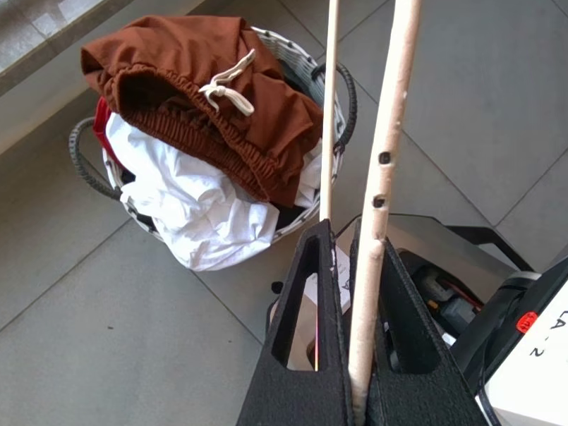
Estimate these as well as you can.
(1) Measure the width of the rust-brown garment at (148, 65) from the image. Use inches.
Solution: 12.0 in
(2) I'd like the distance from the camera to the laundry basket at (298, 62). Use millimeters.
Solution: 745 mm
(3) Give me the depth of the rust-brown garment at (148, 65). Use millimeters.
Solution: 563 mm
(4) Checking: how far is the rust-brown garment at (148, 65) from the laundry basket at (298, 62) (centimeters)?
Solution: 27.3 cm
